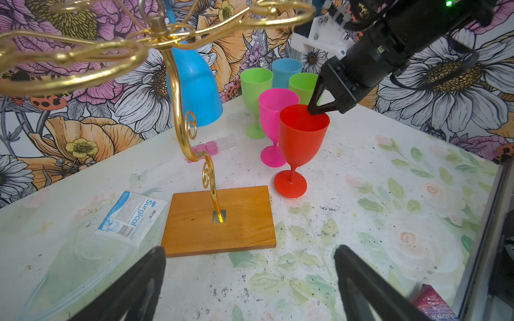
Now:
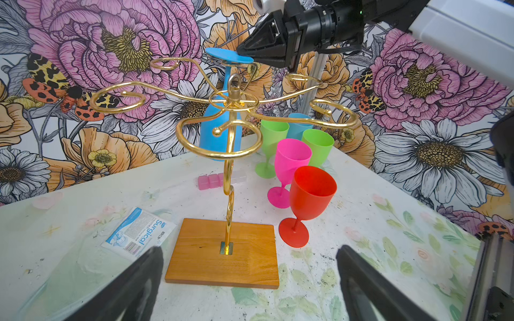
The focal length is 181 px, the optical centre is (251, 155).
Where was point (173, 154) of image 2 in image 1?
[157, 131]
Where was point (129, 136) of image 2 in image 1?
[104, 120]
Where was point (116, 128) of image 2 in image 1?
[86, 113]
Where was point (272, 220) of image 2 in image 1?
[267, 180]
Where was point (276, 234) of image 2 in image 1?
[271, 193]
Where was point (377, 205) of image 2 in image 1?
[381, 147]
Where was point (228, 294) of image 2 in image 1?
[226, 259]
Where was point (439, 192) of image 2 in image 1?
[452, 120]
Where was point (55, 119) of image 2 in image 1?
[12, 114]
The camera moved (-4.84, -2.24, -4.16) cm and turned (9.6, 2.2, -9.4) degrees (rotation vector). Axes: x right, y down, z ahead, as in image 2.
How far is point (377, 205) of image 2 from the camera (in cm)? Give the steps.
In image 1: (381, 147)
Lens distortion: small
Without the rotation = (381, 147) rotated by (-9.6, -2.2, 9.4) degrees = (370, 198)
Shift in x = 370 - 377 = -7 px, too small to triangulate
Depth ≈ 55.1 cm
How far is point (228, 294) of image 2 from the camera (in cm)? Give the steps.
In image 1: (226, 259)
Lens distortion: small, but non-square pixels can throw off triangulation
Depth ≈ 33.5 cm
